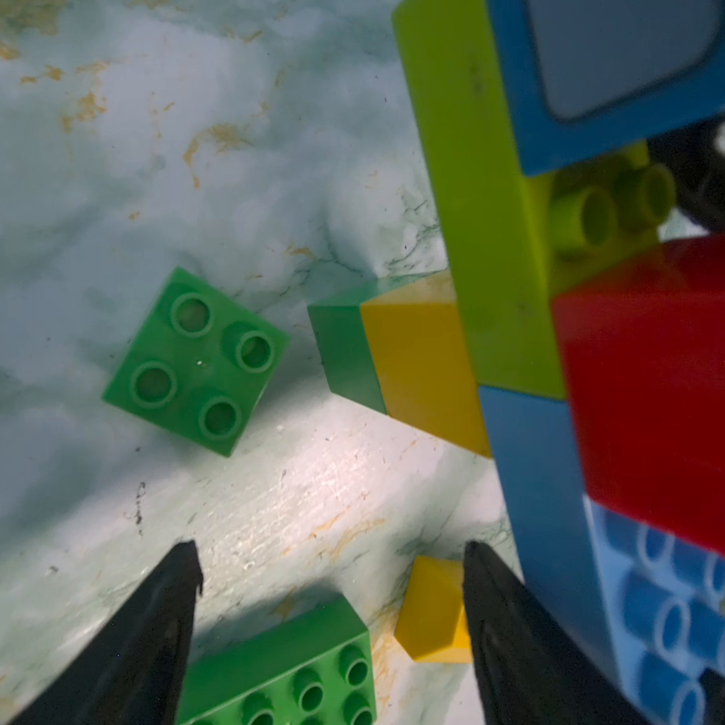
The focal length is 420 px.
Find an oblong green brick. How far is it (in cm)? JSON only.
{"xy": [286, 671], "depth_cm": 12.8}
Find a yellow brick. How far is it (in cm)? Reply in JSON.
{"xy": [416, 365], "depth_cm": 9.8}
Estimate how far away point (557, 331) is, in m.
0.060
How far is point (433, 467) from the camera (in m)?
0.172
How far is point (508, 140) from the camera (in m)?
0.056
